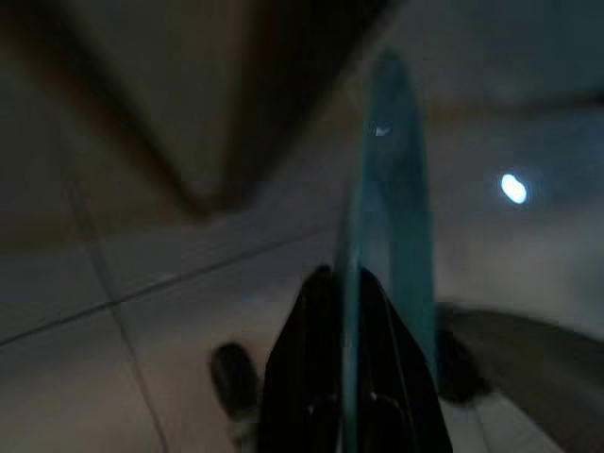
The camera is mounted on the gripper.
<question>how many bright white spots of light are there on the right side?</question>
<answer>there is one bright white spot.</answer>
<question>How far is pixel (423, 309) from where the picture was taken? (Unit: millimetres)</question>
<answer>220 mm.</answer>
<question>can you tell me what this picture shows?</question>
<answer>it's a dark, blurry view of a black gripper with a thin teal object between its jaws, above a pale surface with grid lines like tiles.</answer>
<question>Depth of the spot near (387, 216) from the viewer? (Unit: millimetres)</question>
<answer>198 mm.</answer>
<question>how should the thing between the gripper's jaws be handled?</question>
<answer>hold it gently but securely</answer>
